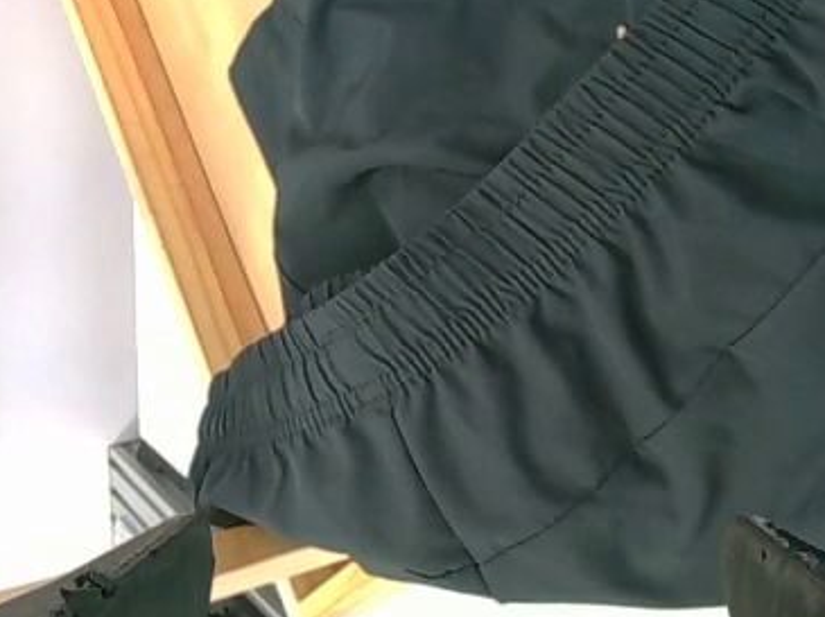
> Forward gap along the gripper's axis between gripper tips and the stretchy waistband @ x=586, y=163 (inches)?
6.2 inches ahead.
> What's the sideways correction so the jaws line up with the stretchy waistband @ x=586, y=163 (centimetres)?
3.7 centimetres right.
